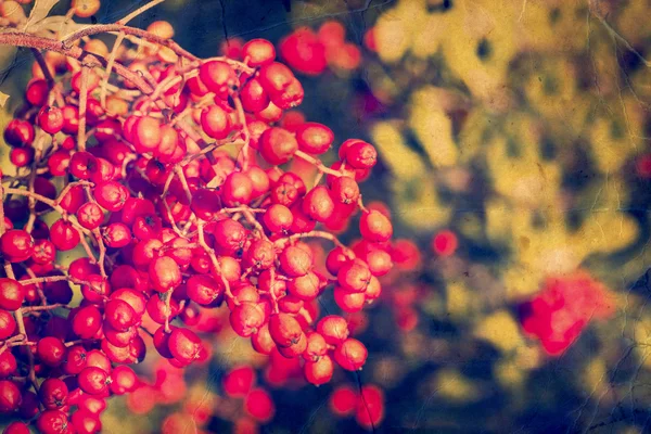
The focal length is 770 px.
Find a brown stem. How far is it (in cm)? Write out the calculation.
Location: (129, 32)
Opposite edges: (67, 36), (198, 58)
Span in the image = sqrt((198 - 67)^2 + (58 - 36)^2) = 133 px
True span: about 3.0 cm
Depth = focal length * true span / span in the image = 770 * 3.0 / 133 = 17.4 cm
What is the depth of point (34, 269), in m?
0.195
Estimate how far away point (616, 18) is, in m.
0.206
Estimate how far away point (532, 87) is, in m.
0.206
